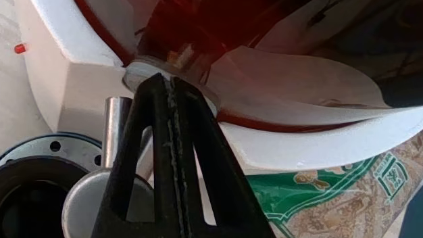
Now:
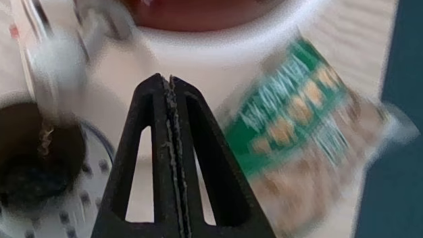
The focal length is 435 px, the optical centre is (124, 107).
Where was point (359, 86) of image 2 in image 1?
hidden
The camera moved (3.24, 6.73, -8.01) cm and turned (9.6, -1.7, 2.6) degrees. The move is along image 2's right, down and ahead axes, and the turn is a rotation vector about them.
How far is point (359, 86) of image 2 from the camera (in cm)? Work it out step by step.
Same point in image 1: hidden, so can't triangulate
Depth ≈ 50.6 cm
